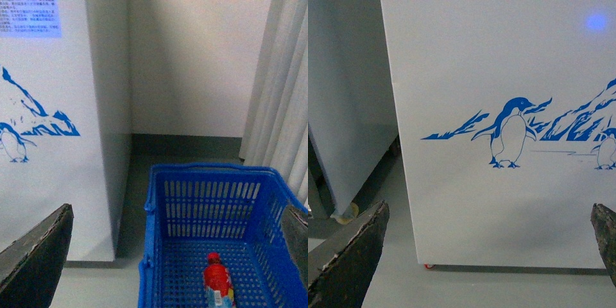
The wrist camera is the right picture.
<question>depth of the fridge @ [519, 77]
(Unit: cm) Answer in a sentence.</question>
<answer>The z-distance from the camera to the fridge @ [519, 77] is 33 centimetres.</answer>
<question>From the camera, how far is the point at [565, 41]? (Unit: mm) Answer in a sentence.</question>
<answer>The point at [565, 41] has a depth from the camera of 307 millimetres.</answer>
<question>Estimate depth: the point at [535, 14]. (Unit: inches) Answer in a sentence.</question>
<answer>Looking through the camera, the point at [535, 14] is about 12 inches away.</answer>
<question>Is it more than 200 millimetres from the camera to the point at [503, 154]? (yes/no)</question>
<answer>yes</answer>
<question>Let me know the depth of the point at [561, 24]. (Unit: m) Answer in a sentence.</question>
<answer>The camera sees the point at [561, 24] at a depth of 0.30 metres.</answer>
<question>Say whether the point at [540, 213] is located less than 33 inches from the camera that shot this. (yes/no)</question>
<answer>yes</answer>
